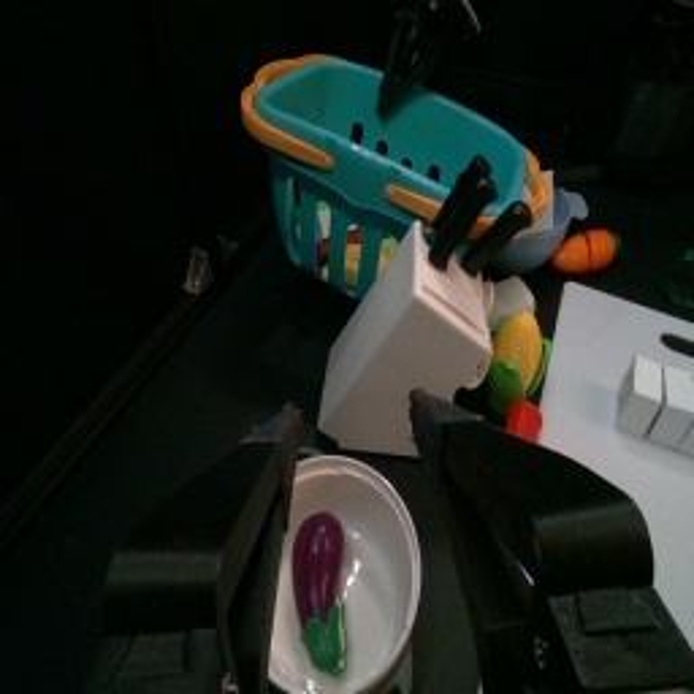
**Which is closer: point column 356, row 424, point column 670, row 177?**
point column 356, row 424

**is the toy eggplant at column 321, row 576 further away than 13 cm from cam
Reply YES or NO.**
YES

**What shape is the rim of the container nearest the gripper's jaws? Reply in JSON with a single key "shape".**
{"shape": "oval"}

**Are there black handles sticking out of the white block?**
Yes, there are.

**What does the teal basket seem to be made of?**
Plastic

